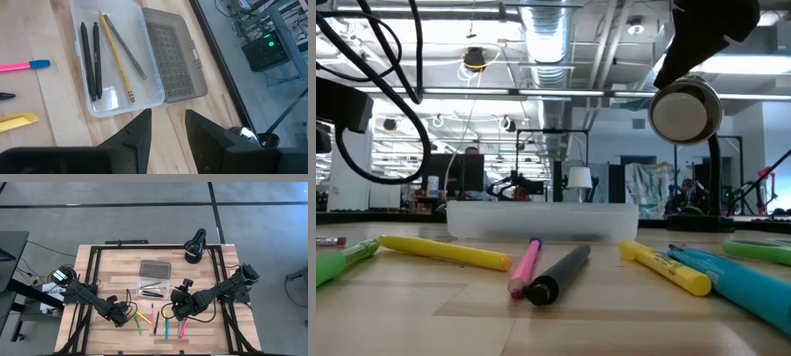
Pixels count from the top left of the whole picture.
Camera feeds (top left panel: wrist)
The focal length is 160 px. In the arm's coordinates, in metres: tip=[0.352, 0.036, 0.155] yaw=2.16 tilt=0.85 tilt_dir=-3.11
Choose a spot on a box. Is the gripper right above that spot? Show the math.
Box: pixel (118, 63)
Going straight down, the gripper lands at: (104, 129)
Error right in the picture ≈ 0.009 m
Error up in the picture ≈ 0.120 m
Picture right, in the arm's axes = (cos(yaw), sin(yaw)) = (cos(2.16), sin(2.16)) = (-0.556, 0.831)
Picture up, in the arm's axes = (-sin(yaw), cos(yaw)) = (-0.831, -0.556)
Move = error right × picture right + error up × picture up = 0.009 × (-0.556, 0.831) + 0.120 × (-0.831, -0.556) = (-0.105, -0.059) m
Goal = tip + move = (0.352, 0.036) + (-0.105, -0.059) = (0.247, -0.023) m
Length of the move = √((-0.105)² + (-0.059)²) = 0.120 m
Lined up (within 0.02 m)? 0.120 ≥ 0.02, so no
